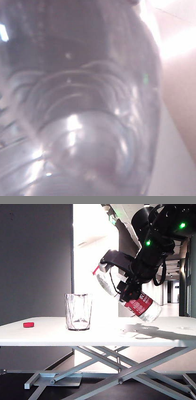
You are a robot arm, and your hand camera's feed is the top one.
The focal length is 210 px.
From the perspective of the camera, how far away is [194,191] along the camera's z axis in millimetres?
391

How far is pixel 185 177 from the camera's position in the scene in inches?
14.91

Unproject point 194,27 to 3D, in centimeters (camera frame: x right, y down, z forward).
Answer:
(127.6, -94.7, 296.9)

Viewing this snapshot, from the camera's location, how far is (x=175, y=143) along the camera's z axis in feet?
1.277

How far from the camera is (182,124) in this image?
79.37 inches

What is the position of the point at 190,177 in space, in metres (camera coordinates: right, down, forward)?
(0.165, 0.144, 0.392)

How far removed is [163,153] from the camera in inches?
13.85

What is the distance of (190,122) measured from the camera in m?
2.145

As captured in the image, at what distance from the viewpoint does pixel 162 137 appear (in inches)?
14.35

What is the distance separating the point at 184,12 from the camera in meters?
2.876

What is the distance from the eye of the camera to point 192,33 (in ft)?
9.410

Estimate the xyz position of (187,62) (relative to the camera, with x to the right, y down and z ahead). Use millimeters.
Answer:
(1019, -400, 2519)
